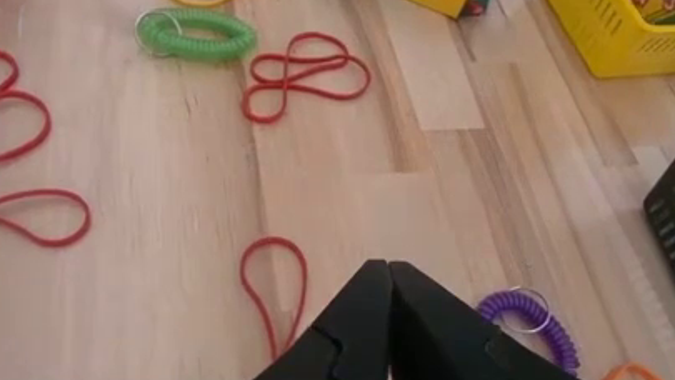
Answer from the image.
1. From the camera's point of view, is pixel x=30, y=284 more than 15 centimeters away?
yes
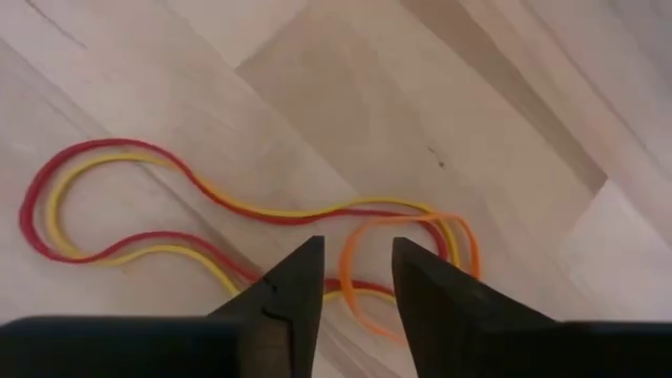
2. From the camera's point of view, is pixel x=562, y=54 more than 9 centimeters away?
yes
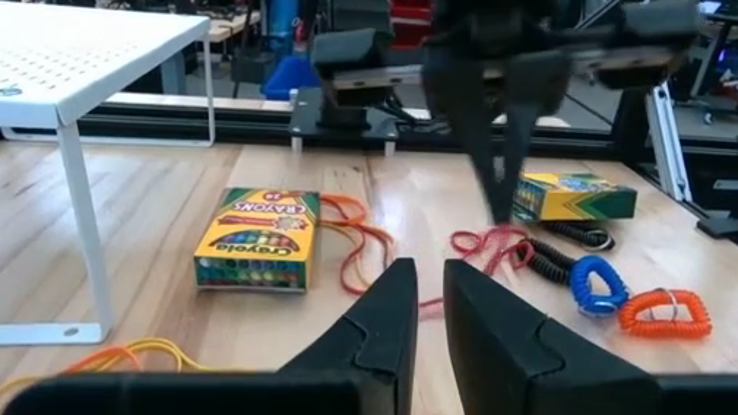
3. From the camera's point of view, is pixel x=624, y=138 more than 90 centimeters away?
no
